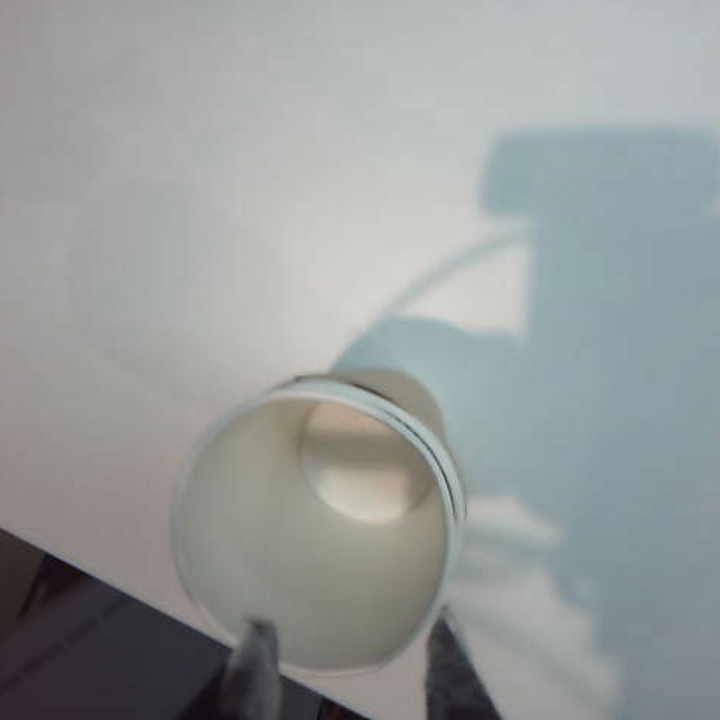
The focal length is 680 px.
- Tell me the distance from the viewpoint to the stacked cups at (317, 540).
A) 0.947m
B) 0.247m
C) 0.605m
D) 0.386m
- B)
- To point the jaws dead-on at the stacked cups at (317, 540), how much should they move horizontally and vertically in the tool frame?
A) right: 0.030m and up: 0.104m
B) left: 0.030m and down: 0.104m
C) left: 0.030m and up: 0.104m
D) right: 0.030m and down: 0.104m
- B)
